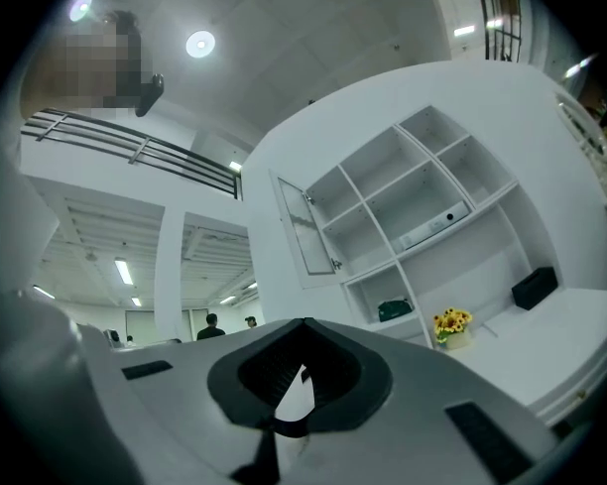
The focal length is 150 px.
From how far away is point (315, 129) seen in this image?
4.568 feet

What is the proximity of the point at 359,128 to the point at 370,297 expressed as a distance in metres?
1.340

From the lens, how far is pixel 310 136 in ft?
4.646

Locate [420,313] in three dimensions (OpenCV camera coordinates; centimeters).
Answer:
(47.8, 29.1, 48.6)

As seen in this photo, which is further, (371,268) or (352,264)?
(352,264)

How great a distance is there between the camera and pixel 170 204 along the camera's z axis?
116.7 cm

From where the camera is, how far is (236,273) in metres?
3.600

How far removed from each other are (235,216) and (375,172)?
1.584 m

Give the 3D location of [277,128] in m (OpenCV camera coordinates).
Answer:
(-0.383, -1.667, 1.878)

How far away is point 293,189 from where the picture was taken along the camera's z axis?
848 mm

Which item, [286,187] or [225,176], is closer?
[286,187]

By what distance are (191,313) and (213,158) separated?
5702 mm

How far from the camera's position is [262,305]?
1.442m

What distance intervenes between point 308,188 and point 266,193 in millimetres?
909

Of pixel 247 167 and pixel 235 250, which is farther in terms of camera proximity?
pixel 235 250

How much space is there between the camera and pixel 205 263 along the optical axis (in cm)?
266.0

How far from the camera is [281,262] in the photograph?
1.367 meters

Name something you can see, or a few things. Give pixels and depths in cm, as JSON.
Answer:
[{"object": "door", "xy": [308, 230], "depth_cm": 73.3}, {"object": "shelves", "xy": [421, 201], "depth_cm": 73.4}]
